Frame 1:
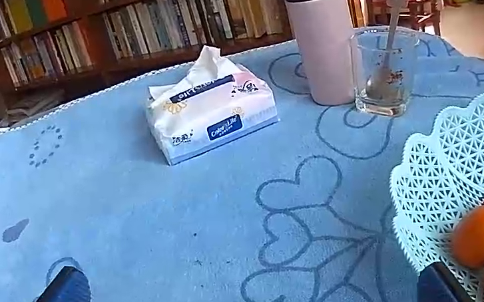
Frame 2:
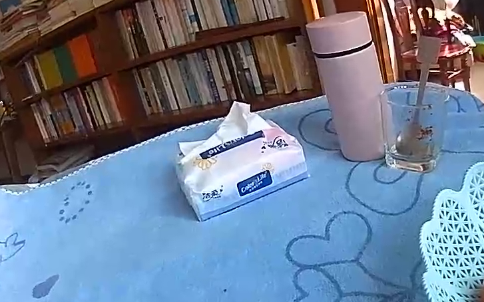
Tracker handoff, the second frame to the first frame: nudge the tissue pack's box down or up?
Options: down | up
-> up
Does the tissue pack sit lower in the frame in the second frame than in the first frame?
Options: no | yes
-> yes
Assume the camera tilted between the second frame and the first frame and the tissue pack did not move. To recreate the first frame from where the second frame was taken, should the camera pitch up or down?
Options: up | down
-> down
